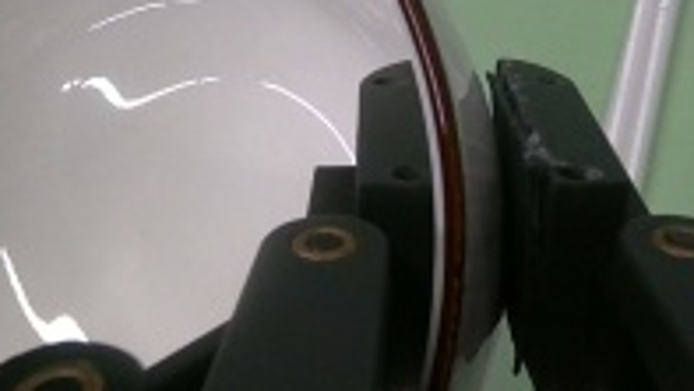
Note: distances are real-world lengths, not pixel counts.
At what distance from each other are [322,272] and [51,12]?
0.121 meters

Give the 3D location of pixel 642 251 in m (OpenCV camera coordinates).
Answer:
(0.029, 0.005, 0.072)

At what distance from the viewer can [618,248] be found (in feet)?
0.244

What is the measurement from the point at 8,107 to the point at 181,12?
4.6 centimetres

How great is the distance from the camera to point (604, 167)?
0.081 metres

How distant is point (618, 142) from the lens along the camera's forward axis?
0.166m

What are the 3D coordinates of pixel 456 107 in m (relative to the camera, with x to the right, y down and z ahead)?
(0.012, -0.010, 0.085)

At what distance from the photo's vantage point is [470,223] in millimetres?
83

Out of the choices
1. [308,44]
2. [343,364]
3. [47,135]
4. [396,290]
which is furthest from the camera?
[47,135]

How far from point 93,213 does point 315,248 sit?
4.32 inches

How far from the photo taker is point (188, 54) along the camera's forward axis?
0.538 feet

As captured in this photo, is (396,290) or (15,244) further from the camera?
(15,244)

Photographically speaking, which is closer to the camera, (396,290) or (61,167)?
(396,290)

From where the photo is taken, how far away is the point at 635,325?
69 millimetres

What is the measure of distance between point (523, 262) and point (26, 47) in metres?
0.129

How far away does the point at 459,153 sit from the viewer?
8.3 centimetres

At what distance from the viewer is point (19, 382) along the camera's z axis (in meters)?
0.062

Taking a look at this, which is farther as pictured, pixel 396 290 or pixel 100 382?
pixel 396 290

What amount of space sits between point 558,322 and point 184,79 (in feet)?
0.357

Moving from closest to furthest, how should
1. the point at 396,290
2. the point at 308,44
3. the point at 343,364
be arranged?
the point at 343,364, the point at 396,290, the point at 308,44

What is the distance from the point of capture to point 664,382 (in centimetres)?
6.3

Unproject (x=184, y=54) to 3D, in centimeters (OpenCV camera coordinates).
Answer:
(-3.4, -3.0, 16.4)
